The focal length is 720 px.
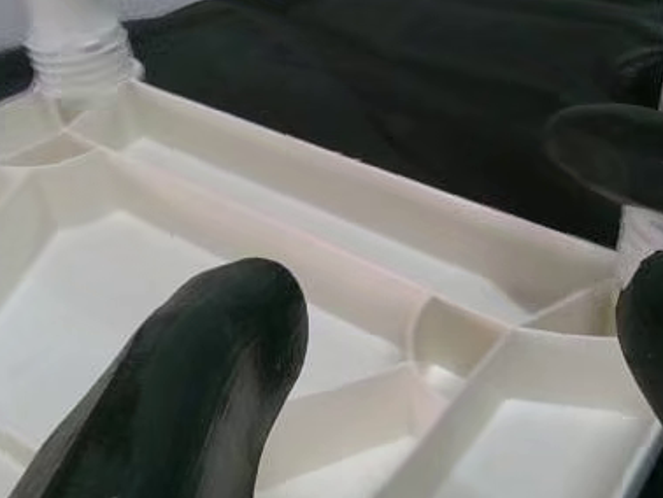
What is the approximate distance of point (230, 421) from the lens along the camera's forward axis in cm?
7.2

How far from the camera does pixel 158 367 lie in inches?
2.75

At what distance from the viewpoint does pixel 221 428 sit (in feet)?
0.229

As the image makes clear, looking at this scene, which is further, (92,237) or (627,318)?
(92,237)

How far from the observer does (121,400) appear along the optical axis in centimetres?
6.7

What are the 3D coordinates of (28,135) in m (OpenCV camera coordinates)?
(-0.141, -0.053, 0.353)

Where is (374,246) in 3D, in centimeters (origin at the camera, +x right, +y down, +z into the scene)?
(1.8, -0.1, 28.5)

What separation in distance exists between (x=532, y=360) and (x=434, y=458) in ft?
0.133

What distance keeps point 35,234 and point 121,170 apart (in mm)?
40

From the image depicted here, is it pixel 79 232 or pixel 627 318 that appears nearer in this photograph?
pixel 627 318

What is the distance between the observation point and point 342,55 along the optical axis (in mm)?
464

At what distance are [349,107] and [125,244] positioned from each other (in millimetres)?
158

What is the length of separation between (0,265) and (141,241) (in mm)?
49

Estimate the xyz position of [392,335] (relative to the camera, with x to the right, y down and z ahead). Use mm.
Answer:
(20, 28, 231)

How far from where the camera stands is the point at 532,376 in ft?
0.657

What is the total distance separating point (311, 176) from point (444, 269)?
7.5 centimetres

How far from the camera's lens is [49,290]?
271 millimetres

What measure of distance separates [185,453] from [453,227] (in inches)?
8.21

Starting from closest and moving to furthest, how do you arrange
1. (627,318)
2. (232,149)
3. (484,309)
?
(627,318)
(484,309)
(232,149)

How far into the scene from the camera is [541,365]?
0.653ft

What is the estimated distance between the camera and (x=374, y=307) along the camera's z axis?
0.234 m

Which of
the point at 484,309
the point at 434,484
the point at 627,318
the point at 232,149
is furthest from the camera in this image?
the point at 232,149

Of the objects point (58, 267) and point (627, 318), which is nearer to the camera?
point (627, 318)
